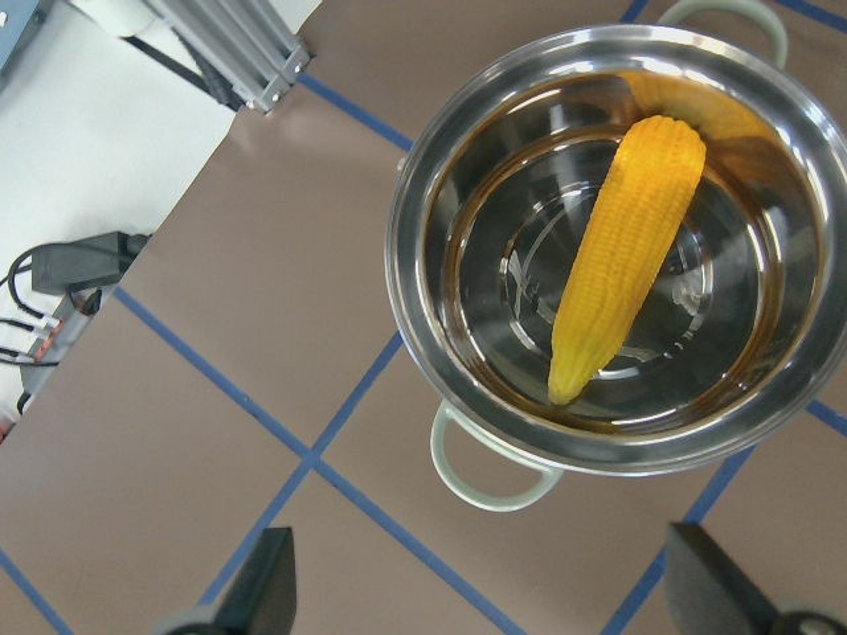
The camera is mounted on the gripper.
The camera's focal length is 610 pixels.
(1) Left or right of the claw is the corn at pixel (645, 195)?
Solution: right
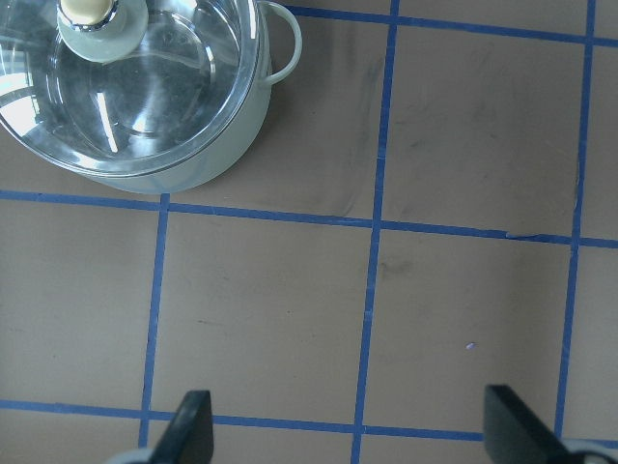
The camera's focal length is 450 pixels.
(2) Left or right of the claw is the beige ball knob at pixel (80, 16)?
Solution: left
